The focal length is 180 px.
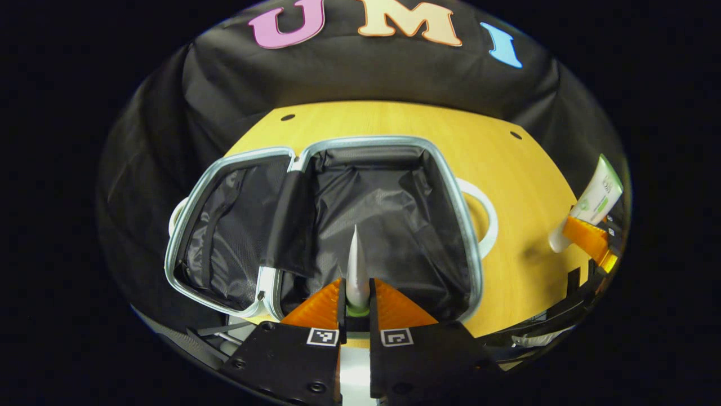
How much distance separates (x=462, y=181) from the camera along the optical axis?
245mm

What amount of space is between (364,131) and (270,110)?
0.490 meters

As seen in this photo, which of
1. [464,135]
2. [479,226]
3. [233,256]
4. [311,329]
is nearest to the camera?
[311,329]

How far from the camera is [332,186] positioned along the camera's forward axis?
12.03 inches

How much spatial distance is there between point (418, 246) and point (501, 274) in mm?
162

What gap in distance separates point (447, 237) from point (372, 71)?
0.615m

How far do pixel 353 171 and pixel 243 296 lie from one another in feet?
0.954

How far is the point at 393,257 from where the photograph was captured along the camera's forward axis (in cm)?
22.8

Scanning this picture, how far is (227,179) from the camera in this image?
0.305 meters

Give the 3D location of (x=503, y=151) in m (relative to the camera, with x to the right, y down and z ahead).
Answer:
(0.428, -0.186, 0.384)

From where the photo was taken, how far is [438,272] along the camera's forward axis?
20.3 centimetres

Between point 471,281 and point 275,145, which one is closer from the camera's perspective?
point 471,281

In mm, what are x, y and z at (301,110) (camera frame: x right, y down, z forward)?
(-220, -412, 564)

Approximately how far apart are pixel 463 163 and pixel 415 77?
408 millimetres

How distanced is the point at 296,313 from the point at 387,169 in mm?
294

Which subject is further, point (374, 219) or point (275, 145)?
point (275, 145)

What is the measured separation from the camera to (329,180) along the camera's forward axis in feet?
1.028

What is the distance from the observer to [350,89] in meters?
0.525

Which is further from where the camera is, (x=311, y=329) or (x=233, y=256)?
(x=233, y=256)

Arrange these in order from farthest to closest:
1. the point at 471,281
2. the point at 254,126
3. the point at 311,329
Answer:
the point at 254,126
the point at 471,281
the point at 311,329

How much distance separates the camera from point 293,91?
0.520m

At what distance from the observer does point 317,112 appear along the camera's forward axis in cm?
53.5

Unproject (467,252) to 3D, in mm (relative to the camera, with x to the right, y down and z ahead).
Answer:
(124, 61, 175)
